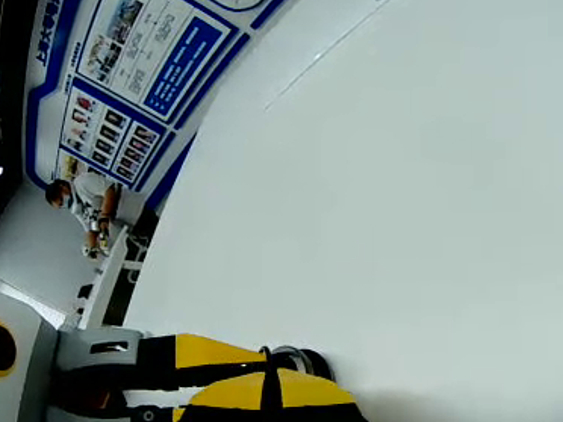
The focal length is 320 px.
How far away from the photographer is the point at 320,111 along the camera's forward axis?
0.994 feet

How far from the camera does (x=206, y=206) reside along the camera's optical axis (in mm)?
461

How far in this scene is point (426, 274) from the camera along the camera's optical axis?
12.7 cm

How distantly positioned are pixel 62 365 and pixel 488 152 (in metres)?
0.243

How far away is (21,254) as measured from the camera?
3.214m

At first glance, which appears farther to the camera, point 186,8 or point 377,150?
point 186,8

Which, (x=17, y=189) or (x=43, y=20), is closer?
(x=43, y=20)

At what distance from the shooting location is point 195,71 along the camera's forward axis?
2252 mm

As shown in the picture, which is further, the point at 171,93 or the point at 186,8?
the point at 171,93

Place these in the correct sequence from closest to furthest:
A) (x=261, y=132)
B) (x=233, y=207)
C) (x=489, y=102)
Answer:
(x=489, y=102) < (x=233, y=207) < (x=261, y=132)

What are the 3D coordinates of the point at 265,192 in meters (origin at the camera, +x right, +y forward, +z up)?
(-0.015, 0.309, 0.018)

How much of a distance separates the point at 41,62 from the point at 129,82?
1.003m

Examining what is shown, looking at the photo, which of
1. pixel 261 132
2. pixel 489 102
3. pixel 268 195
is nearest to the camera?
pixel 489 102

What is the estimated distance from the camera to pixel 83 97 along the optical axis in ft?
8.022

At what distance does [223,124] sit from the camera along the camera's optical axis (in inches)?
26.79

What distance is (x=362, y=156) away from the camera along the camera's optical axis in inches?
8.19

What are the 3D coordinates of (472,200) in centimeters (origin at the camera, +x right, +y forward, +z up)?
(8.4, 12.4, 0.5)

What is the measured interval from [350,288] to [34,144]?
4.187m

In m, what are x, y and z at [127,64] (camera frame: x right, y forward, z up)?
(-1.228, 2.187, 1.200)

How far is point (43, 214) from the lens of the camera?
3.536m

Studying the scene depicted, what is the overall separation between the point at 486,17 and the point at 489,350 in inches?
8.22

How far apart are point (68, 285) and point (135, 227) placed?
2274 millimetres

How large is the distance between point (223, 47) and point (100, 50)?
1.047 meters
